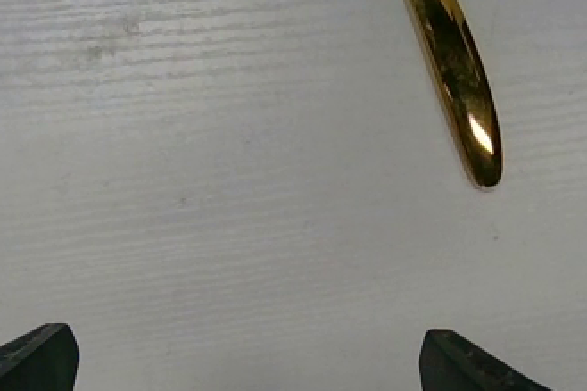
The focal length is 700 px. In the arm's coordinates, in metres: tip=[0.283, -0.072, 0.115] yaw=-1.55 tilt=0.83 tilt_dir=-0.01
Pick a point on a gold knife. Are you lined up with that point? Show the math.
Gold knife: at (432, 20)
Where the gripper would land if lowered straight down: (246, 295)
Error right in the image ~ 0.063 m
Error up in the image ~ 0.096 m
Image right, in the arm's axes = (cos(yaw), sin(yaw)) = (cos(-1.55), sin(-1.55)) = (0.021, -1.000)
Image up, in the arm's axes = (-sin(yaw), cos(yaw)) = (1.000, 0.021)
Move = error right * image right + error up * image up = 0.063 * (0.021, -1.000) + 0.096 * (1.000, 0.021) = (0.097, -0.061) m
New position = tip + move = (0.283, -0.072) + (0.097, -0.061) = (0.380, -0.133) m
Distance to move = sqrt(0.097**2 + (-0.061)**2) = 0.115 m
Lined up (within 0.02 m)? 0.115 >= 0.02, so no
